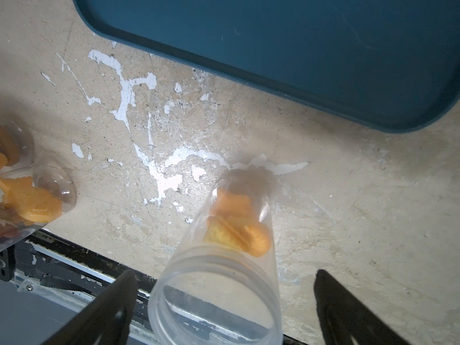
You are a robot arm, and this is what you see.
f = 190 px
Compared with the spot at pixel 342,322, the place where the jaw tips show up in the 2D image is higher.
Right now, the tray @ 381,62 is 0.18 meters from the gripper tips.
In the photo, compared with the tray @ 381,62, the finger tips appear lower.
